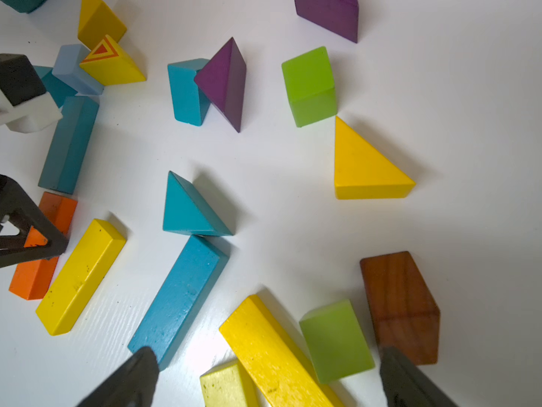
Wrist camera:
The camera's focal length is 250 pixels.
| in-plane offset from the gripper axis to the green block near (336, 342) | Right by 0.04 meters / down by 0.02 meters |
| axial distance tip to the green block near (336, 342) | 0.03 meters |
